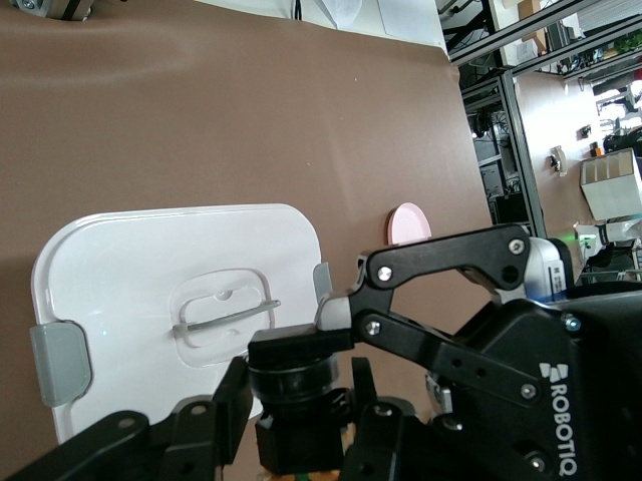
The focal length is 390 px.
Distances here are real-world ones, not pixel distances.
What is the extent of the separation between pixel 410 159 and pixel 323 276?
616 mm

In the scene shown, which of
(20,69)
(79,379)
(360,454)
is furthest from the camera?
(20,69)

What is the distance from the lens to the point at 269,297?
469mm

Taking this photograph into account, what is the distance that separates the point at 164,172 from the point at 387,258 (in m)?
0.48

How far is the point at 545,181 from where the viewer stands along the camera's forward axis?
184.2 centimetres

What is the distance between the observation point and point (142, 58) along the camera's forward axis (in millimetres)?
546

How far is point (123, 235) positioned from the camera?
35.7cm

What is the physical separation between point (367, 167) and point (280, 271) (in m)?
0.49

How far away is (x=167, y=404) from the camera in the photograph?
366 millimetres

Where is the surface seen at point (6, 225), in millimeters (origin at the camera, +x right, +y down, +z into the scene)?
(-343, -20, 417)

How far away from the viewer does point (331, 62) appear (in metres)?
0.85

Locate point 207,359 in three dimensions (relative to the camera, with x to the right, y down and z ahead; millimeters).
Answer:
(-121, 119, 402)

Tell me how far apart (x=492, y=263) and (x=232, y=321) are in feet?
1.10

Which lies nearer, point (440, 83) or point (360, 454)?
point (360, 454)

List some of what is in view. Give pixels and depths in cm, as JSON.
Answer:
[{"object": "box lid", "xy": [130, 261], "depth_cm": 35.9}]

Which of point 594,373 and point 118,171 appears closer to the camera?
point 594,373

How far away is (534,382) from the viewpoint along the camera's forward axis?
0.426ft

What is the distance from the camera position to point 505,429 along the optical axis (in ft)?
0.43
